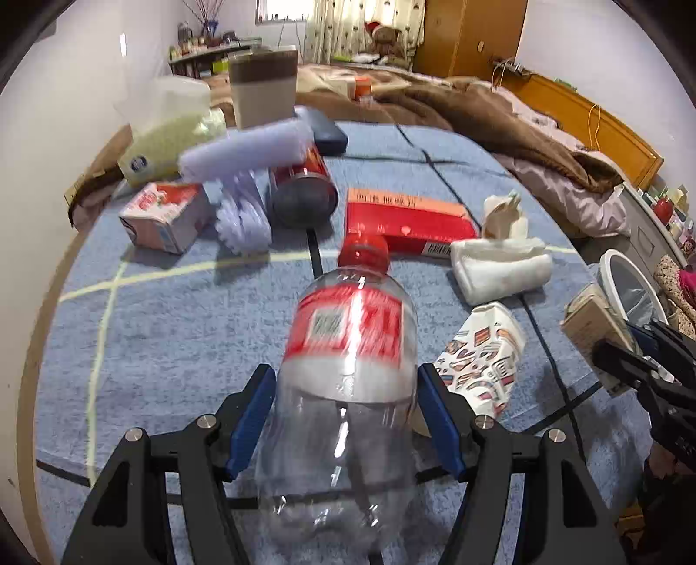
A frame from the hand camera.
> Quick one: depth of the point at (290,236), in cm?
19.8 centimeters or so.
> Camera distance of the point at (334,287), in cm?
I'd say 11.2 centimeters.
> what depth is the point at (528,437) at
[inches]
Roughly 2.6 inches from the viewpoint.
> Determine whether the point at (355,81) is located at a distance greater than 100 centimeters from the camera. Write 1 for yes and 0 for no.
0
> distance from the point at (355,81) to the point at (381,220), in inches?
My estimate is 27.4 inches.
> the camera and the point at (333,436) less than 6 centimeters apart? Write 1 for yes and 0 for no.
0
